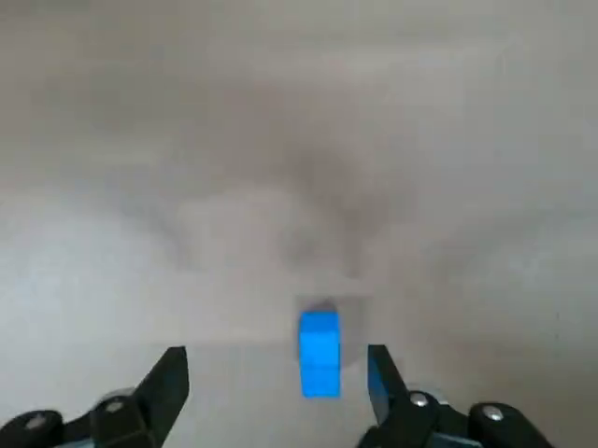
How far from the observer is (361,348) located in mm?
196

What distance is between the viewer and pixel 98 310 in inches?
7.74

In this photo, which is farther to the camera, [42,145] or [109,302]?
[109,302]

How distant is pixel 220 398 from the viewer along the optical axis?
21.0 centimetres

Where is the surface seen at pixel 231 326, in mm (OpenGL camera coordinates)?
(-37, -55, -196)

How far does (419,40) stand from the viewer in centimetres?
15.1

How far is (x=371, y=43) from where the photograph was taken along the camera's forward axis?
15.2 cm

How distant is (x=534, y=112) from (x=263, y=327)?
0.542ft

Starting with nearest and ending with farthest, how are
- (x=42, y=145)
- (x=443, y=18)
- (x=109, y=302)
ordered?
(x=443, y=18)
(x=42, y=145)
(x=109, y=302)

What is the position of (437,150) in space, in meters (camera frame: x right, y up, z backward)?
(0.062, 0.034, -0.164)

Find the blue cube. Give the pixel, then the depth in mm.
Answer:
[320,354], 170 mm

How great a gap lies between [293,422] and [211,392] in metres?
0.052

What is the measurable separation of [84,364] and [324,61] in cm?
21.0

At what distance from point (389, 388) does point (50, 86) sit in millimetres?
188

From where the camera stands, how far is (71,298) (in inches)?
7.69

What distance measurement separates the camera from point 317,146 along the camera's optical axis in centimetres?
16.6

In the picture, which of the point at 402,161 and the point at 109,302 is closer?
the point at 402,161

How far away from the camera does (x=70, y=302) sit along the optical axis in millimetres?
196
